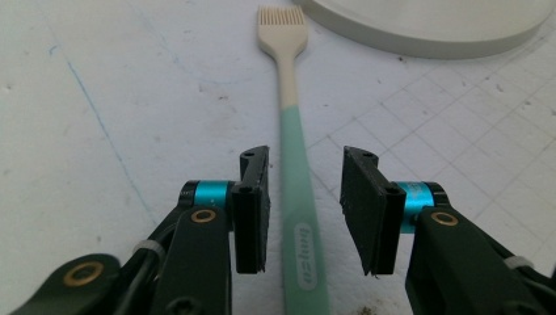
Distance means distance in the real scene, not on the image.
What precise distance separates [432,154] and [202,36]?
15.4 centimetres

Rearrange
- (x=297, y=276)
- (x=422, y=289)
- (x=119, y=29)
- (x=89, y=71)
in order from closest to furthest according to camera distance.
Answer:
(x=422, y=289) → (x=297, y=276) → (x=89, y=71) → (x=119, y=29)

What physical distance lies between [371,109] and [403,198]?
9.6 cm

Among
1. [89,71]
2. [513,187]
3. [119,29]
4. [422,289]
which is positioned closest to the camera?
[422,289]

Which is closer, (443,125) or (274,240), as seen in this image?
(274,240)

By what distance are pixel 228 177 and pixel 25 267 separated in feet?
0.28

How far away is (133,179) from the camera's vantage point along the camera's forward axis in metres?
0.13

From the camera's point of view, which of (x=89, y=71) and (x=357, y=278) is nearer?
(x=357, y=278)

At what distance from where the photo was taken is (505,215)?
126mm

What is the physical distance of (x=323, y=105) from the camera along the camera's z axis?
156mm

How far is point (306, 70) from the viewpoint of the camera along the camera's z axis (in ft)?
0.56

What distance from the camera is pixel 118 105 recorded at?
0.15 metres

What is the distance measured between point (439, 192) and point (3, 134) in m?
0.19

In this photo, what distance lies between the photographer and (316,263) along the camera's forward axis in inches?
4.27

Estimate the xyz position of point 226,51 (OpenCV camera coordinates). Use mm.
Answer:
(-33, -66, 177)

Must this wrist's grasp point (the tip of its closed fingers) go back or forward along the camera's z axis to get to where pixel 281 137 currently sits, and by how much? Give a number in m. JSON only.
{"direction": "forward", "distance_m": 0.028}

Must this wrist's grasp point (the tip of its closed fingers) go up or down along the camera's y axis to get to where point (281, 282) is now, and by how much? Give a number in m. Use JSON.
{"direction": "down", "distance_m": 0.040}

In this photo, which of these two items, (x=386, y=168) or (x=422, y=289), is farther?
(x=386, y=168)

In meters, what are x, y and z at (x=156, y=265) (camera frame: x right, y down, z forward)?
(-0.027, 0.024, 0.063)

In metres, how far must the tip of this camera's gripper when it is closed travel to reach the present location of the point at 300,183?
0.01

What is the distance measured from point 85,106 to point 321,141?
0.13 m

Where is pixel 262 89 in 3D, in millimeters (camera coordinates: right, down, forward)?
(-9, -38, 161)

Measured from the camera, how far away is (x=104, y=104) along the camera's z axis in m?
0.15

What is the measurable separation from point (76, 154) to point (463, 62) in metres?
0.23

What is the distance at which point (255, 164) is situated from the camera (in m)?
0.08

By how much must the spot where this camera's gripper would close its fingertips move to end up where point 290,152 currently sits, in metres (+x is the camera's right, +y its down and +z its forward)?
(-0.004, -0.009, 0.021)

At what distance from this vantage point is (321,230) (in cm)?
12.0
